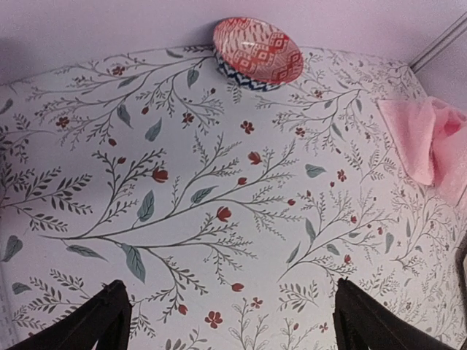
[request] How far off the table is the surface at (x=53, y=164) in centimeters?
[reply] 0.0
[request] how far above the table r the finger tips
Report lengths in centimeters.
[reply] 13.6
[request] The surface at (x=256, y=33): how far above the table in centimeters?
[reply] 3.9
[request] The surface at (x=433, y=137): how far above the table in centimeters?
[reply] 4.4
